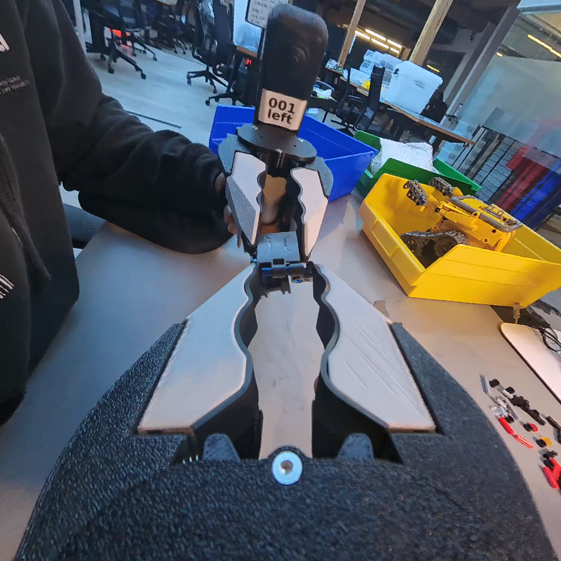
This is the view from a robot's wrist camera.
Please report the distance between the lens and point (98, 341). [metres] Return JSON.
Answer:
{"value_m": 0.216}
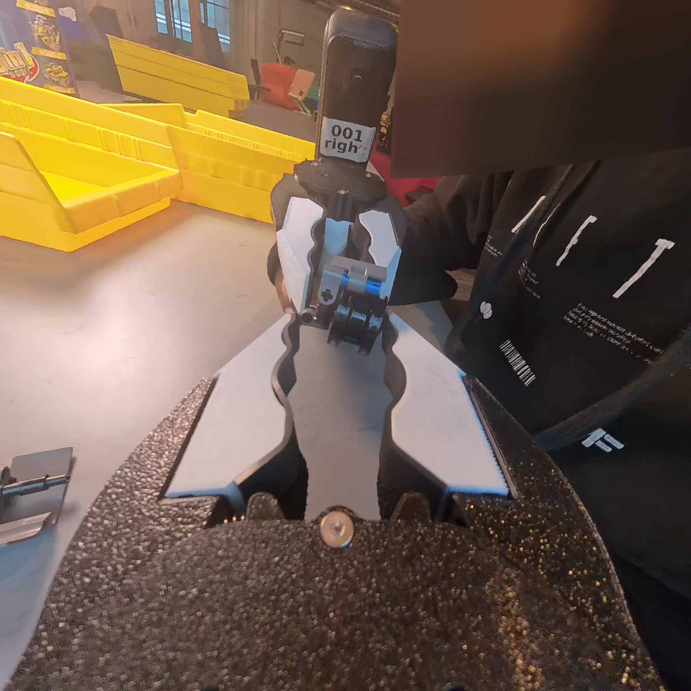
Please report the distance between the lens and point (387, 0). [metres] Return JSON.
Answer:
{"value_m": 3.745}
